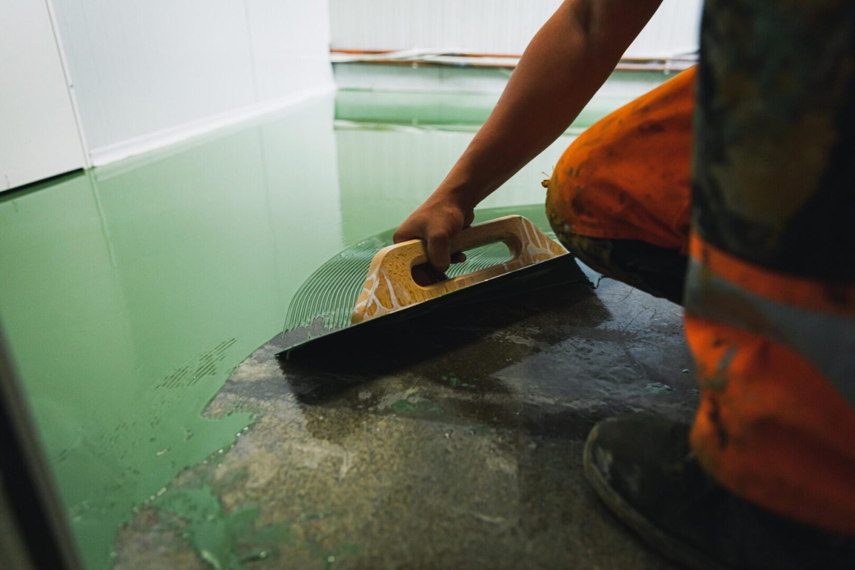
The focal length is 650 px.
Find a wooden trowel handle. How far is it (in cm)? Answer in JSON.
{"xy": [414, 253], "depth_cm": 103.0}
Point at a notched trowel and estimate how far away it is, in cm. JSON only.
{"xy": [420, 300], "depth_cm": 104.6}
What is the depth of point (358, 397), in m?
0.893
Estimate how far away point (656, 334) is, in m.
1.048
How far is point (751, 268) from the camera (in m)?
0.558
